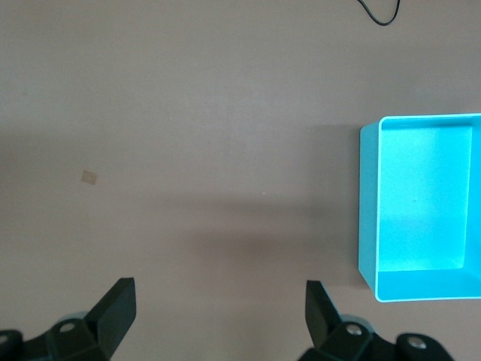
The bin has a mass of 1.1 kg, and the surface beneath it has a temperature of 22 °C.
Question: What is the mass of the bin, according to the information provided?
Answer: The mass of the bin is 1.1 kg.

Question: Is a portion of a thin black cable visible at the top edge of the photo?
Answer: Yes, a portion of a thin black cable is visible at the top edge.

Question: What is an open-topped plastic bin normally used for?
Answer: It is normally used for holding or storing items.

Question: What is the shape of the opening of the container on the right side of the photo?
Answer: Roughly rectangular

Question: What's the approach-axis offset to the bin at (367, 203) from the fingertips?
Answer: 37.2 cm.

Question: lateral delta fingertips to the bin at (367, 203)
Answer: Right: 24.7 cm.

